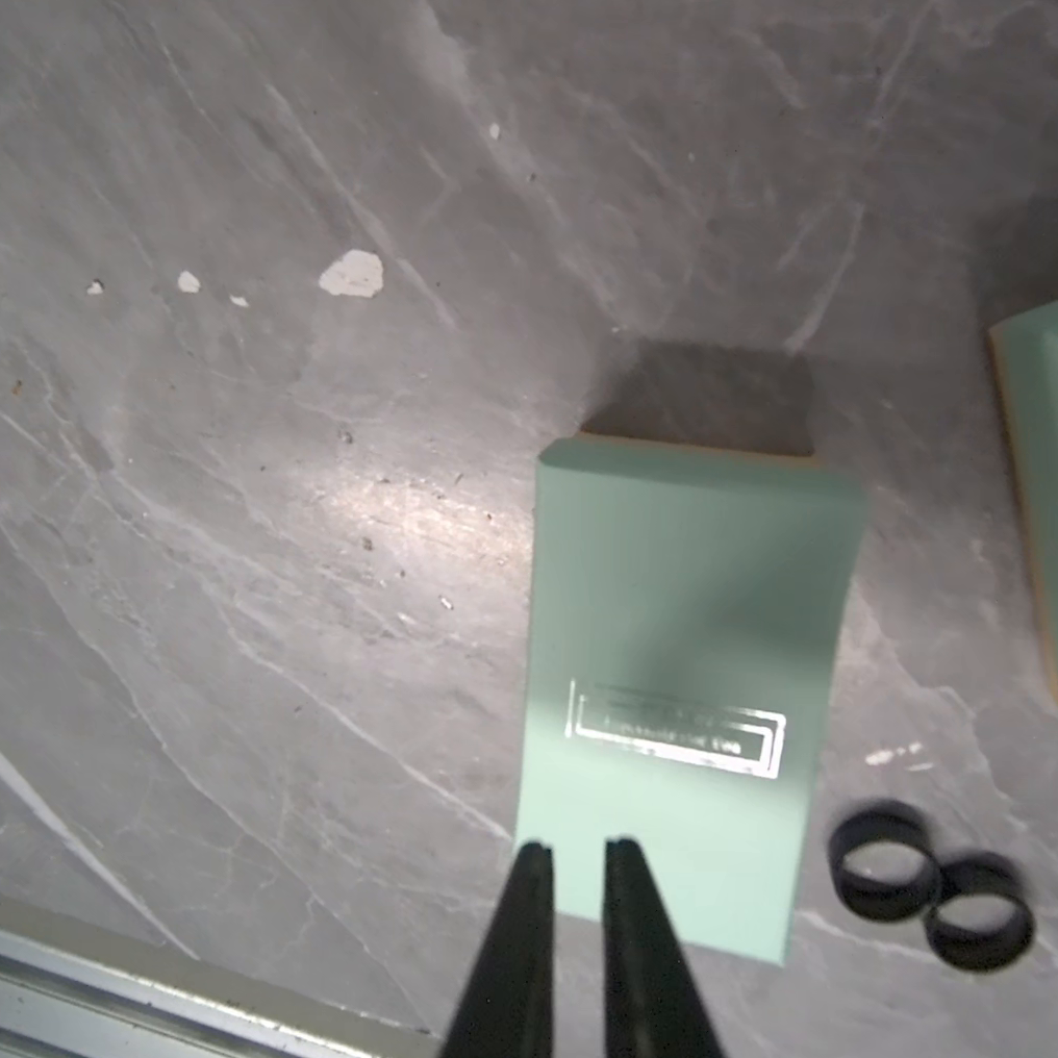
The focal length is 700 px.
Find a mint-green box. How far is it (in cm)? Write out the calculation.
Position in the image: (690, 547)
Edges: (529, 663), (824, 717)
Size in the image = sqrt((824 - 529)**2 + (717 - 663)**2) = 300 px
Actual size ~ 5.1 cm
Distance from the camera = focal length * actual size / size in the image = 700 * 5.1 / 300 = 11.9 cm
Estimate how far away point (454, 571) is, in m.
0.157
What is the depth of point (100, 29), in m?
0.134
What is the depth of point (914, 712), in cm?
15.0
